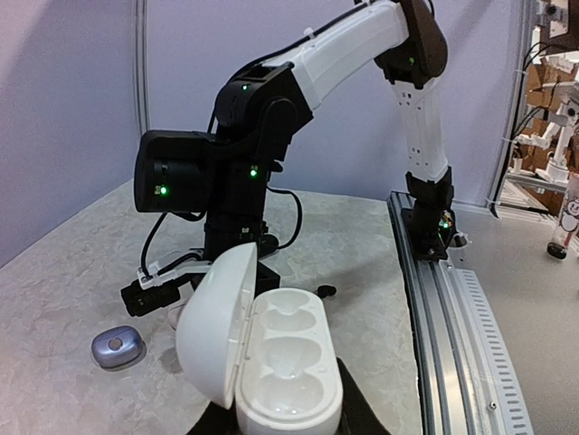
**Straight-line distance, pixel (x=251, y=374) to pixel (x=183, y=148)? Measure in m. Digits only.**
0.206

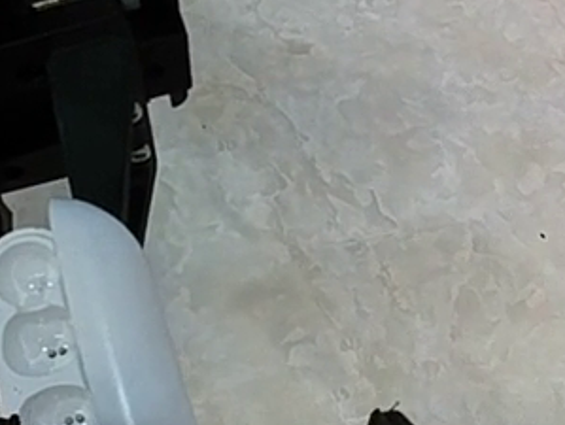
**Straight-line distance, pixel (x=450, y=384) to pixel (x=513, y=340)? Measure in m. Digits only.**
0.046

